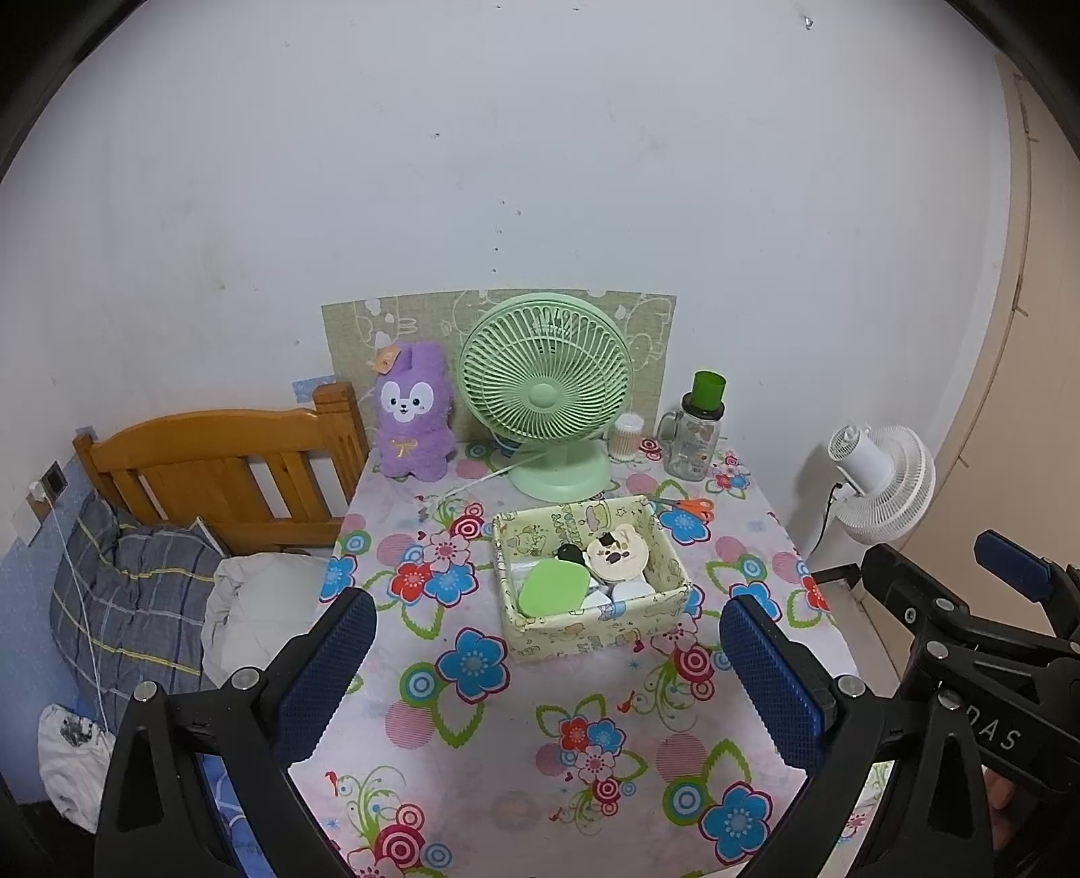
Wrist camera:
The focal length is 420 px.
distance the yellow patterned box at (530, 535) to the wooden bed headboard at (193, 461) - 796 mm.
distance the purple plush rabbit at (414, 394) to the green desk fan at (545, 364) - 264 mm.
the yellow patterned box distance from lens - 512 mm.
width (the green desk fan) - 212 mm.
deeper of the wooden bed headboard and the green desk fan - The wooden bed headboard.
